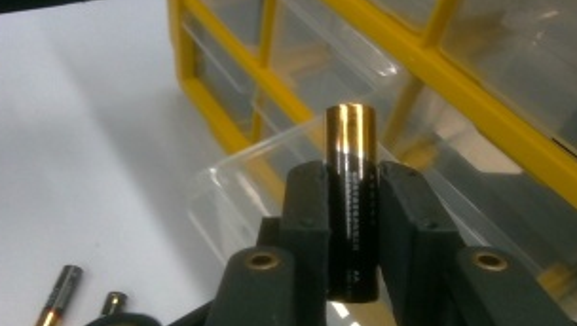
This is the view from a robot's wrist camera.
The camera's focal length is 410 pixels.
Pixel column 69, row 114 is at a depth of 0.418 m.
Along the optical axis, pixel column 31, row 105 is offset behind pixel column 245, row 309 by 0.361 m.
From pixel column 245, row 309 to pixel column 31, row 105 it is 0.444 m.
